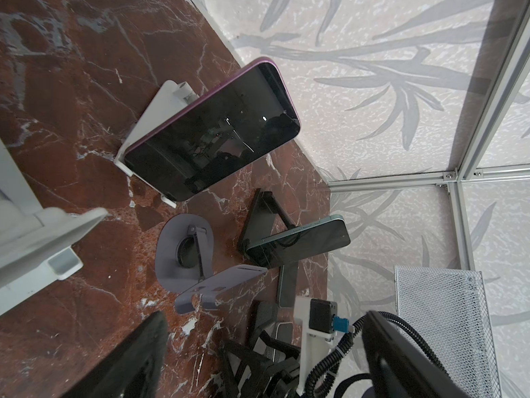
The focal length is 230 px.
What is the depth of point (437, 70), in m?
0.402
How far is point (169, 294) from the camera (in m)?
0.247
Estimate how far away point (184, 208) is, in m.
0.270
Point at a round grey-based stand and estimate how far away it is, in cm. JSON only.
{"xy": [186, 240], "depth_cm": 26.2}
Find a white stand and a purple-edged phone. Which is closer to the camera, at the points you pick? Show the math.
White stand: at (175, 95), depth ~ 25.4 cm
Purple-edged phone: at (240, 120), depth ~ 18.6 cm
Comparison: 18.6 < 25.4
Closer: purple-edged phone
